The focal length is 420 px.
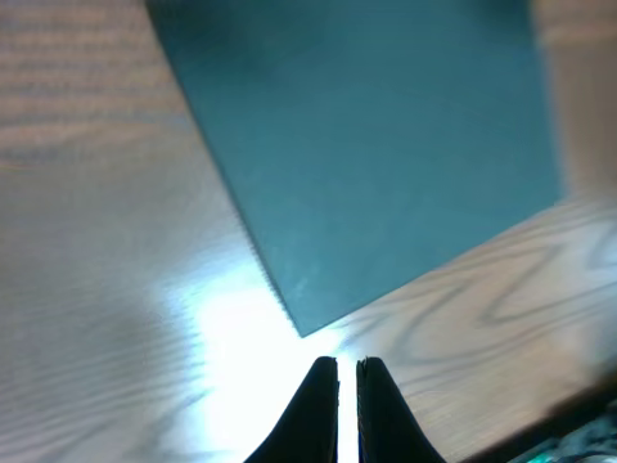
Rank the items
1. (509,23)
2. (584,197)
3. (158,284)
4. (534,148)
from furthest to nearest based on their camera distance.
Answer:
(584,197)
(158,284)
(534,148)
(509,23)

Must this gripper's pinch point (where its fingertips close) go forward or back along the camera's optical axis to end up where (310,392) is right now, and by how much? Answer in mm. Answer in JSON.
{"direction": "back", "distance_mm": 21}

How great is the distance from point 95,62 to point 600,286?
1.608 feet

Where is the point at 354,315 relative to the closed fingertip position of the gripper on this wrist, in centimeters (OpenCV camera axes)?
(2.9, 3.5, 24.6)

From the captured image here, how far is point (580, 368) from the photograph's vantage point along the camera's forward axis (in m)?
0.44

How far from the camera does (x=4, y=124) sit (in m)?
0.25

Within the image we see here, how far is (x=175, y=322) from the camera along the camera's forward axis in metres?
0.30

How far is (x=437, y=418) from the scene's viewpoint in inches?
15.39

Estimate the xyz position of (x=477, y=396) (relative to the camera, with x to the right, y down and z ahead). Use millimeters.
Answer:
(169, 165, 400)

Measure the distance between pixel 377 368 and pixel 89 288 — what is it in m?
0.25

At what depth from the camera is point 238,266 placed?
304mm

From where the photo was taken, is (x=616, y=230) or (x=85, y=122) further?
(x=616, y=230)

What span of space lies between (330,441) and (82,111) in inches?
9.93

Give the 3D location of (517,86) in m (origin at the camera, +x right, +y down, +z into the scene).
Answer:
(0.126, -0.088, 0.240)

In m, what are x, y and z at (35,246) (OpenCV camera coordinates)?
(-0.162, 0.009, 0.266)

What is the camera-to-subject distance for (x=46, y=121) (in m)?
0.25

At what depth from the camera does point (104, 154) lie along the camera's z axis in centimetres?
26.5

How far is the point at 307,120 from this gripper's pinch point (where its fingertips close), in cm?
14.7

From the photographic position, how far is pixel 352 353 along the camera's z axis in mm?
348

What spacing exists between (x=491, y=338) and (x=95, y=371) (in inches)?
13.08

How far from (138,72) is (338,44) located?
127 mm

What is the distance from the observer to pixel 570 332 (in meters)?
0.42

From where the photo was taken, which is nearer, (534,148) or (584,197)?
(534,148)

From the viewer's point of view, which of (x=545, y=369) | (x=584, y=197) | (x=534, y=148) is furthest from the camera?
(x=545, y=369)

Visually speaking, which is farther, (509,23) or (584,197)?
(584,197)

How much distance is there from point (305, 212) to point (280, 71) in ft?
0.23

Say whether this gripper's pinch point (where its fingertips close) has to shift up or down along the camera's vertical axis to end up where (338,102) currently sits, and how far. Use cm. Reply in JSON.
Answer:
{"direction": "up", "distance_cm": 10.0}
